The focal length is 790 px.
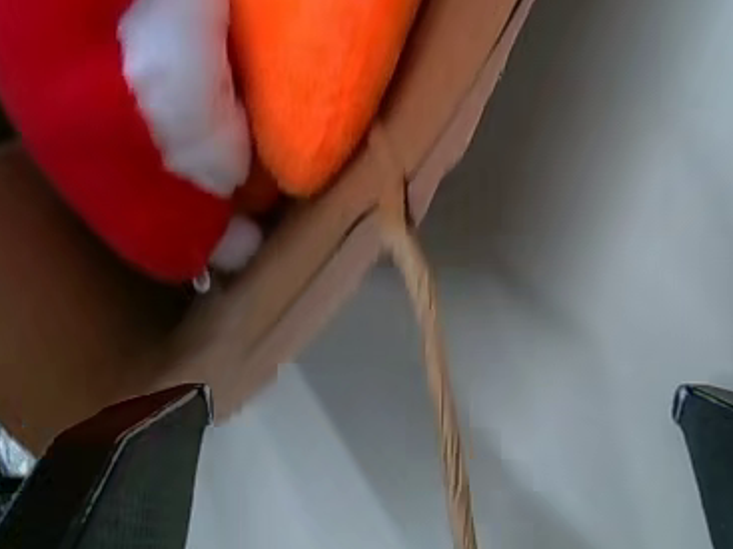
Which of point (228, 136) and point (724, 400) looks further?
point (228, 136)

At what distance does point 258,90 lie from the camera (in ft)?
0.474

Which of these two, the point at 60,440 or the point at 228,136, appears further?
the point at 228,136

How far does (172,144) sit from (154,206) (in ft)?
0.049

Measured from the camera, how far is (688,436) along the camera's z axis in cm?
9.4

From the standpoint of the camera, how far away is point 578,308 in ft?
0.414

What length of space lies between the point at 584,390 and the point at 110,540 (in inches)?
3.21

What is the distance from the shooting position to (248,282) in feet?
0.526

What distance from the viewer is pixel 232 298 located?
16.3 centimetres

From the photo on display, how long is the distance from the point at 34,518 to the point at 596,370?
86 millimetres

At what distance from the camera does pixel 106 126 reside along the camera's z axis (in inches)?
5.69

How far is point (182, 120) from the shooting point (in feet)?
0.471

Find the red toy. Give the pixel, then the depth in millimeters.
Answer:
[94,54], 140 millimeters

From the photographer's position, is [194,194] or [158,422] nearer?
[158,422]

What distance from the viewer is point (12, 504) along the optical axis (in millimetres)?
67

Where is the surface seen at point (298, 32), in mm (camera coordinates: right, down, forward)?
(-11, -40, 134)

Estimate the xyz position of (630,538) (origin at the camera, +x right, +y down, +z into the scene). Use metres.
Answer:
(0.040, 0.040, 0.115)

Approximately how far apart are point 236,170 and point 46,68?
37 millimetres
